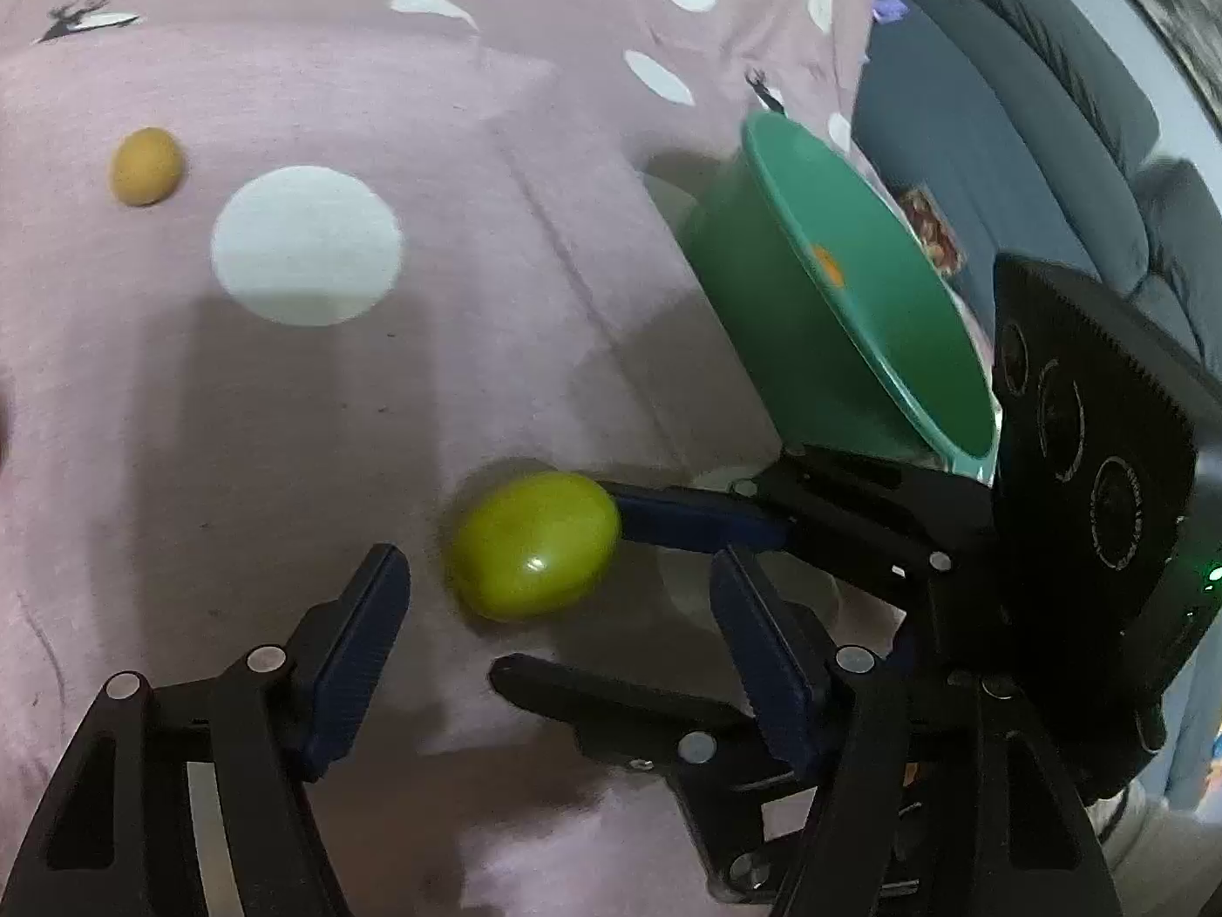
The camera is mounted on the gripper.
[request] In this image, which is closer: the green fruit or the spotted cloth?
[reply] the green fruit
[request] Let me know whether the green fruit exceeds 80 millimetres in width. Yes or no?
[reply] no
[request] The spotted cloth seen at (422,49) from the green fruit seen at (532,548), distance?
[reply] 211 millimetres
